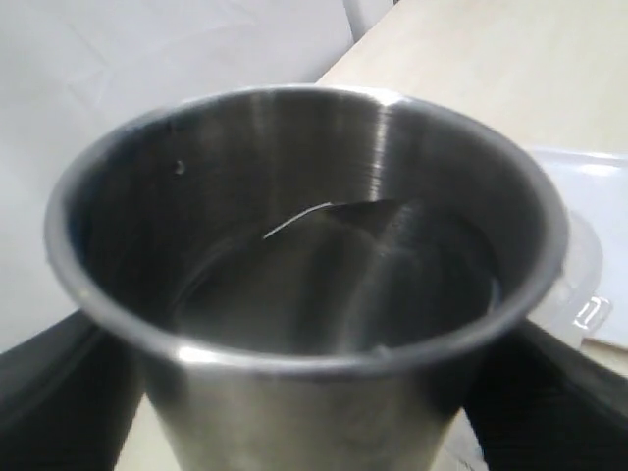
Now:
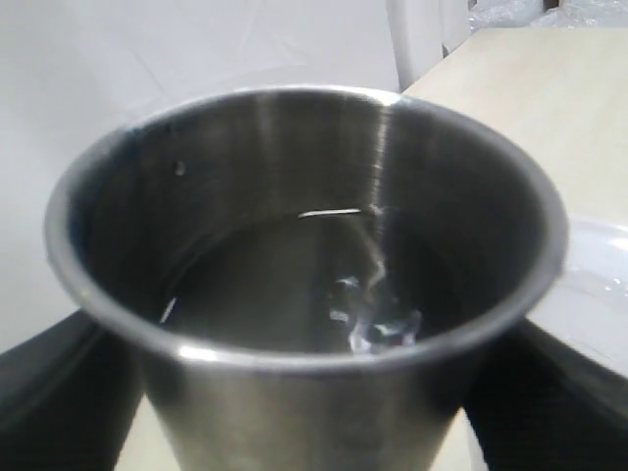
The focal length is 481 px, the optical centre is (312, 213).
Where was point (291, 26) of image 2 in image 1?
out of view
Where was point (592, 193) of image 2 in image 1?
[539, 123]
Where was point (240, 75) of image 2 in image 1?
[185, 39]
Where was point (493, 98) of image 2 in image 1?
[444, 40]
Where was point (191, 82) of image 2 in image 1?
[134, 52]
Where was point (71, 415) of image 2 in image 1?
on the gripper
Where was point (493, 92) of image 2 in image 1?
[443, 34]
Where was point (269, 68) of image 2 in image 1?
[214, 30]
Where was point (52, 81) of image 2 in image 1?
out of view
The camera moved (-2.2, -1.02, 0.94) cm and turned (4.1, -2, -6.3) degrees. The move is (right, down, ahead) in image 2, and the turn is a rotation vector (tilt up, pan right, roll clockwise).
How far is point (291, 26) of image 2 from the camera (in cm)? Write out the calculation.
Same point in image 1: out of view, so can't triangulate
Depth by eye ~ 61.0 cm
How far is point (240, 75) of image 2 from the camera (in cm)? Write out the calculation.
Same point in image 1: (185, 39)
Lens distortion: small
With the camera's turn undone = (185, 39) rotated by (-4.1, 2, 6.3) degrees = (223, 67)
Disparity in x = 223 - 240 = -17 px
Pixels from centre = 223 - 312 = -89 px
Depth = (focal length * move right - pixels from centre * move ahead) / disparity = (481 * (-2.2) - (-89) * 0.94) / (-17) = (-1058.2 - (-83.66)) / (-17) = -974.54 / (-17) = 57.3 cm
